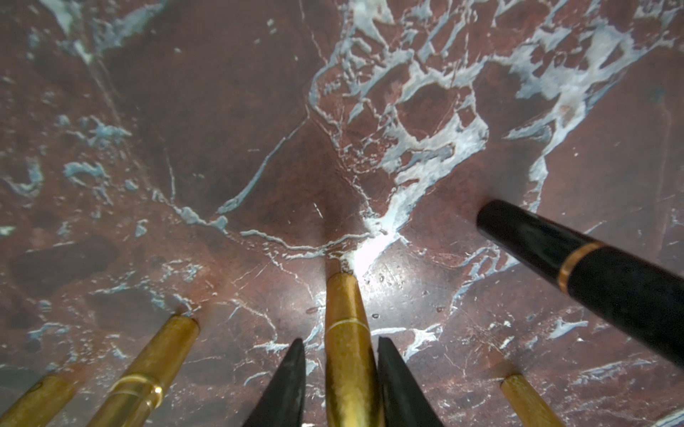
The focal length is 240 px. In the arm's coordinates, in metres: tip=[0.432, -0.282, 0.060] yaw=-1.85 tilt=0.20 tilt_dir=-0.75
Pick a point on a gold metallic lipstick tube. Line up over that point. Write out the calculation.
Gold metallic lipstick tube: at (348, 370)
Where the gripper would land: (341, 347)
Gap right in the image: about 0.001 m
Gap up in the image: about 0.008 m, after correcting for the viewing angle (in raw pixels, the point is below the landing spot)
Image right, in the arm's axes = (cos(yaw), sin(yaw)) = (cos(-1.85), sin(-1.85)) = (-0.276, -0.961)
Image up, in the arm's axes = (-sin(yaw), cos(yaw)) = (0.961, -0.276)
Move = gap right * image right + gap up * image up = 0.001 * (-0.276, -0.961) + 0.008 * (0.961, -0.276) = (0.007, -0.003) m
Goal = tip + move = (0.432, -0.282) + (0.007, -0.003) = (0.439, -0.285) m
Length of the move = sqrt(0.007^2 + (-0.003)^2) = 0.008 m
Lined up before the move (within 0.02 m)? 0.008 < 0.02, so yes
